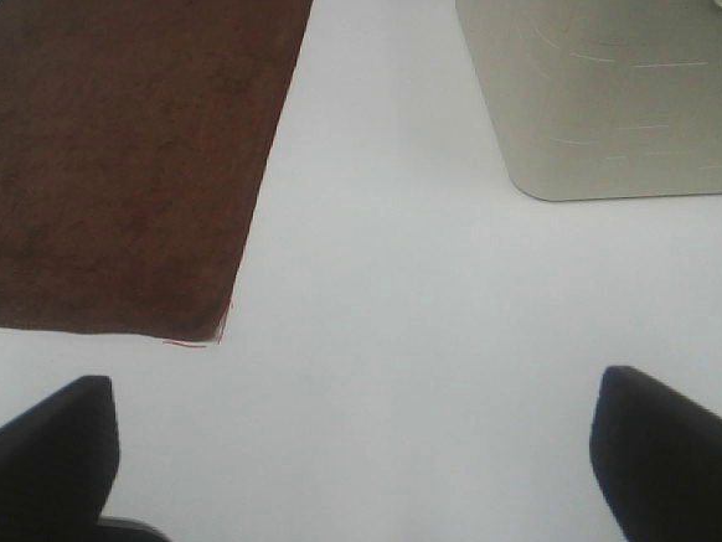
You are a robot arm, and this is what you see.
Query: Find which of the surface at (452, 280) and the surface at (217, 528) lies farther from the camera.
Result: surface at (452, 280)
Query: Quick sanity check: the surface at (648, 514) more than 5.5cm out from the camera? Return a boolean.
Result: True
Query: What's the depth to the surface at (113, 117) (centimeters)?
Result: 52.3
Query: how far away is the surface at (387, 135) from the camera in this shot
Measure in centimeters.
Result: 51.6
Query: So how far is the surface at (113, 117) from the surface at (130, 181) (centimeters)?
Result: 8.1
Query: What's the depth to the surface at (130, 181) (centimeters)?
Result: 47.9
